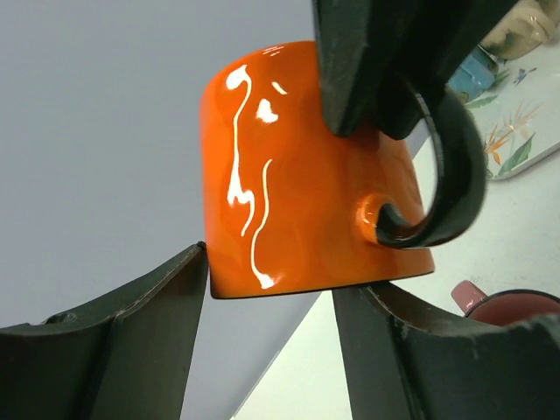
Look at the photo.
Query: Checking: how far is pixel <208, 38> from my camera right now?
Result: 20.3 inches
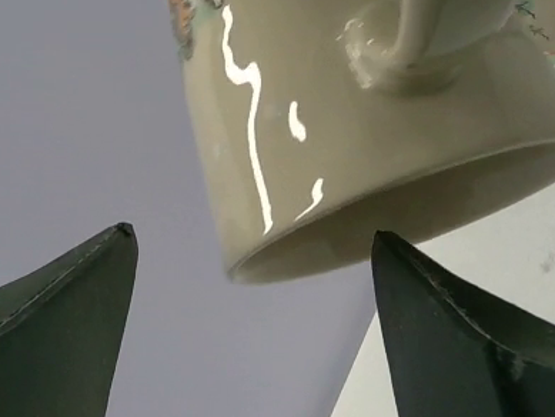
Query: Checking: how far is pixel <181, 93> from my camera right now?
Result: 24.8 inches
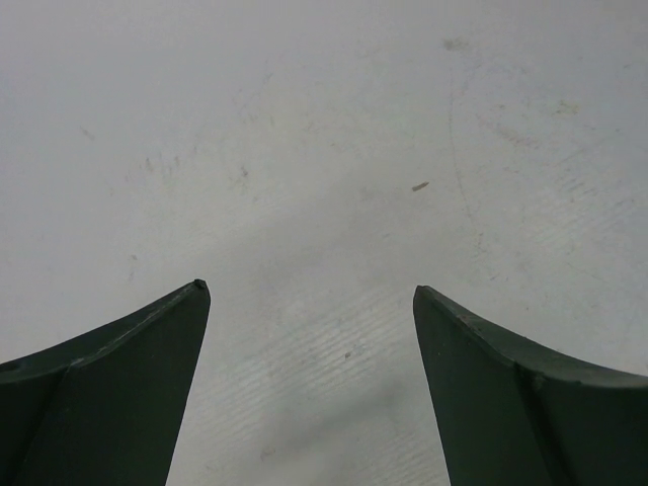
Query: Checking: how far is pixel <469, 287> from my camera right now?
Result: 9.8 inches
